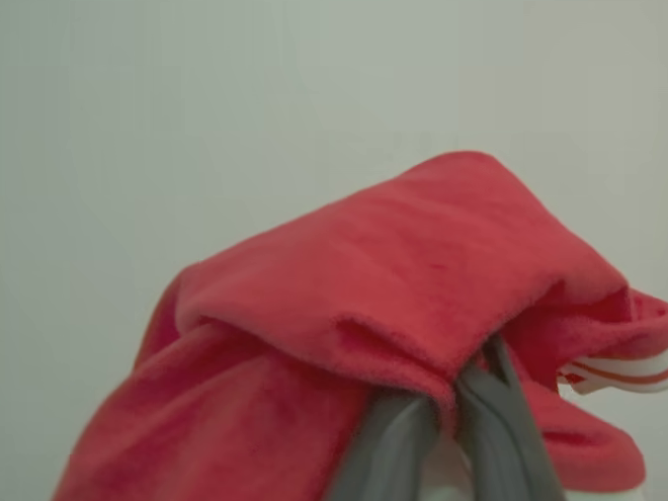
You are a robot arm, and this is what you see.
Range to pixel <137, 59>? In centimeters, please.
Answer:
It's 41.3 cm away.
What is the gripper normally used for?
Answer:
Grasping and holding objects
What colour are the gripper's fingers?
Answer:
The gripper's fingers are dark grey.
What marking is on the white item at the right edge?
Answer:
Red stripes
